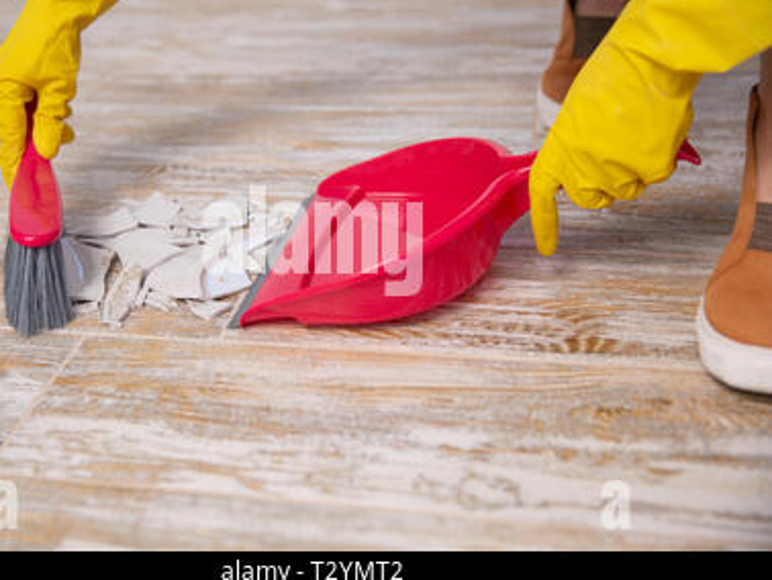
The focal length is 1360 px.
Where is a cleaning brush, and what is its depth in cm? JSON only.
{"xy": [35, 246], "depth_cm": 84.7}
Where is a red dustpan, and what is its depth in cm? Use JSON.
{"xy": [397, 233], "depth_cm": 89.5}
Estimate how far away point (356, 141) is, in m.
1.122
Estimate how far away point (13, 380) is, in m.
0.842
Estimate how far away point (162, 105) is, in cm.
121.9
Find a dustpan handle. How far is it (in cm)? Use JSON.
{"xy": [529, 158], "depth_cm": 88.3}
